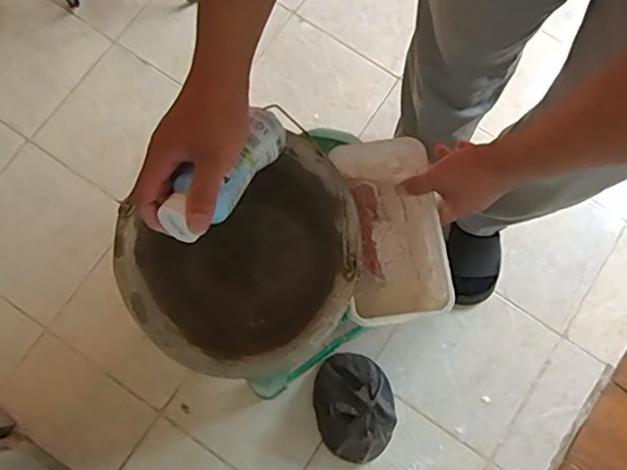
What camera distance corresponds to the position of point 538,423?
1158 millimetres

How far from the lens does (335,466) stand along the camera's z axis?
1.123 meters

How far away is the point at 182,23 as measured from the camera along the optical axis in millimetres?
1348

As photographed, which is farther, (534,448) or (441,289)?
(534,448)

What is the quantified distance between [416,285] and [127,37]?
1.058 meters

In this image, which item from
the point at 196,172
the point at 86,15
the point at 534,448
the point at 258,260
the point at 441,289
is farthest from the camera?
the point at 86,15

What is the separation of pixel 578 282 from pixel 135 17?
122.8cm

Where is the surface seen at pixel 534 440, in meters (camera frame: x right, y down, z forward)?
(0.458, 0.426, 1.149)

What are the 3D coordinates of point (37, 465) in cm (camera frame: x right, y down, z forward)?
(-52.4, 43.6, 105.1)

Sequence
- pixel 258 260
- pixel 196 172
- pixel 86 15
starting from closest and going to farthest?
pixel 196 172, pixel 258 260, pixel 86 15

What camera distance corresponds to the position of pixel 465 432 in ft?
3.737

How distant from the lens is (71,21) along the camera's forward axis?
1.364m

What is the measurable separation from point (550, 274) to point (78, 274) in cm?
103.9

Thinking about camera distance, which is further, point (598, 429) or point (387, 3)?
point (387, 3)

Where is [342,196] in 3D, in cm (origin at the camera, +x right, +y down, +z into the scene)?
(3.0, -4.0, 58.1)

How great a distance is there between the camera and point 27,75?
4.413 ft

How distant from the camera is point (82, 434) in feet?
3.652

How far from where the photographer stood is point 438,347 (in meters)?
1.179

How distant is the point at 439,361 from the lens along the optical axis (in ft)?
3.851

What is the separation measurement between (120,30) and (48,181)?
420mm

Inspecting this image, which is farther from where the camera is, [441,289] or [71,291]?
[71,291]

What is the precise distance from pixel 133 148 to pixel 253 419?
0.654 m

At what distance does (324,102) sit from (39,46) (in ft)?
2.345
